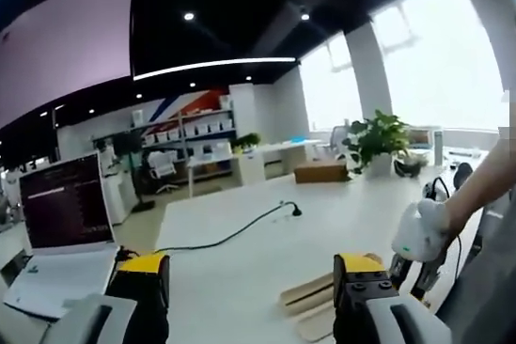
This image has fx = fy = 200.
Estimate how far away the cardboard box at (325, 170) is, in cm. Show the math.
Physical size ≈ 30.2 cm
Endpoints: (294, 172), (347, 170)
Size in the image = √((347 - 294)² + (172 - 170)²) = 53 px
Distance = focal length × physical size / size in the image = 200 × 30.2 / 53 = 114.0 cm
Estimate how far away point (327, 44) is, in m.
3.36
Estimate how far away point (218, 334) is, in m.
0.26
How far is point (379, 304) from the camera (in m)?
0.05
